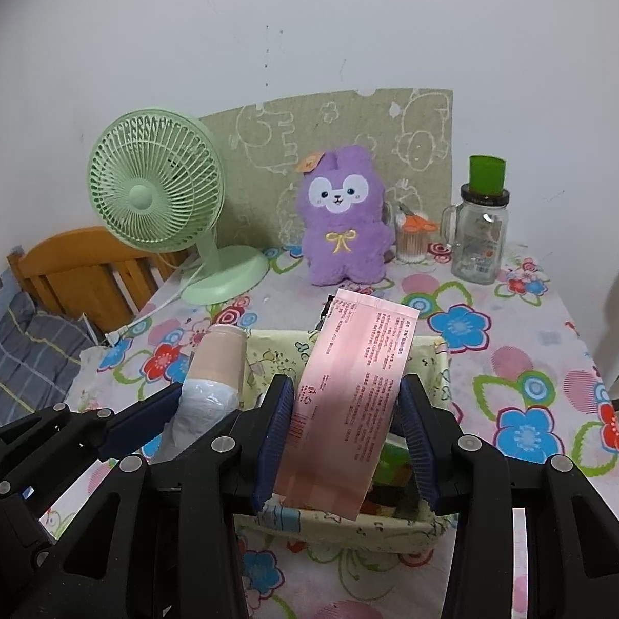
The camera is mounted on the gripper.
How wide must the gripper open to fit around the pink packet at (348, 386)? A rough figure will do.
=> approx. 4 cm
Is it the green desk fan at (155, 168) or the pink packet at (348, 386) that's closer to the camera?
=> the pink packet
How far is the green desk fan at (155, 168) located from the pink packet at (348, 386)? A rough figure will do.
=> approx. 36 cm
